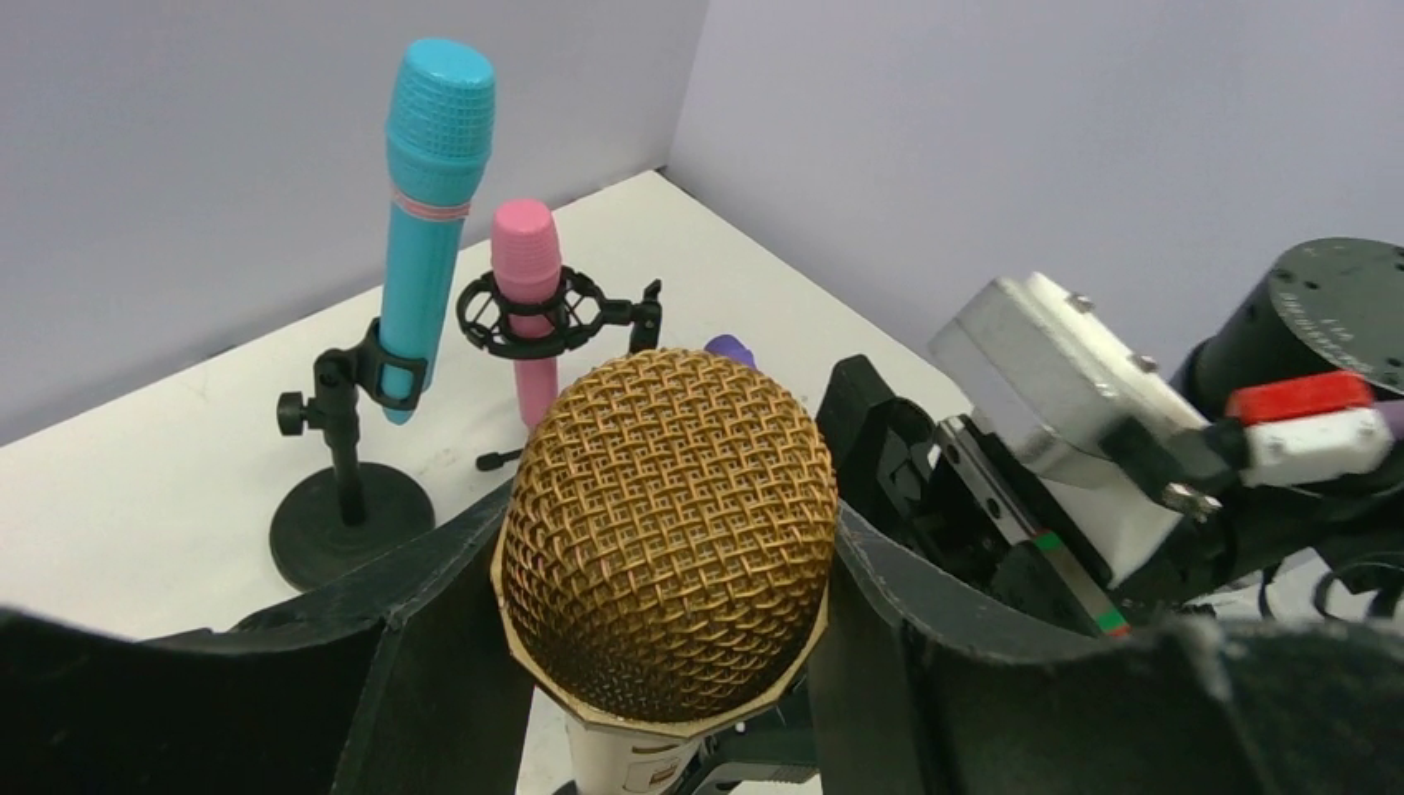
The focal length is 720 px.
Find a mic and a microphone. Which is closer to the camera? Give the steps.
Mic: at (664, 550), depth ≈ 9.4 cm
Microphone: at (524, 224), depth ≈ 44.1 cm
Comparison: 9.4 < 44.1
Closer to the camera: mic
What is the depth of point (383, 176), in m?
0.654
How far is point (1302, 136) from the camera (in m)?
0.601
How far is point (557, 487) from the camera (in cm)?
9.9
